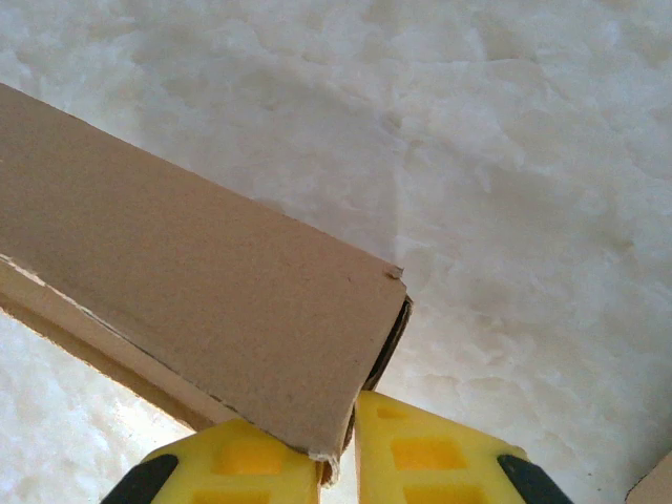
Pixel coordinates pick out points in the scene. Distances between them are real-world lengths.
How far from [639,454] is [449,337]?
0.11 meters

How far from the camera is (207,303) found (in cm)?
8.2

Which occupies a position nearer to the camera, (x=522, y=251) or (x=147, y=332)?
(x=147, y=332)

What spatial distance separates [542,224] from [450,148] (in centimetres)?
7.2

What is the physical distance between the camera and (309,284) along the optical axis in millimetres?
89

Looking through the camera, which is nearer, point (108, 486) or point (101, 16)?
point (108, 486)

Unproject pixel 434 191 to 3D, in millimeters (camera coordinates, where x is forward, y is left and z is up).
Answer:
(255, -61, 40)

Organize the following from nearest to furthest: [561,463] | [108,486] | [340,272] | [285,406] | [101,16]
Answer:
[285,406] < [340,272] < [561,463] < [108,486] < [101,16]

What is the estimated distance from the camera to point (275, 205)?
0.871 ft

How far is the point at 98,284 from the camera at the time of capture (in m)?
0.08

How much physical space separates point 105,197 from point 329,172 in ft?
0.58

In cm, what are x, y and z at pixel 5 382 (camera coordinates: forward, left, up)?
(26.2, 21.2, -8.1)

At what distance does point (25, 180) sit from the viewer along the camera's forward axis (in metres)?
0.10

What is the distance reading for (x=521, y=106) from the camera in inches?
10.23

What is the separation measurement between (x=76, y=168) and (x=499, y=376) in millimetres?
221

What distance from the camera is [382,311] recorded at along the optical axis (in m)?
0.09

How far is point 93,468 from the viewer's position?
0.24 m

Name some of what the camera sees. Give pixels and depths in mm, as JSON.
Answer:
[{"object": "box wall", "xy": [189, 284], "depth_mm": 85}]
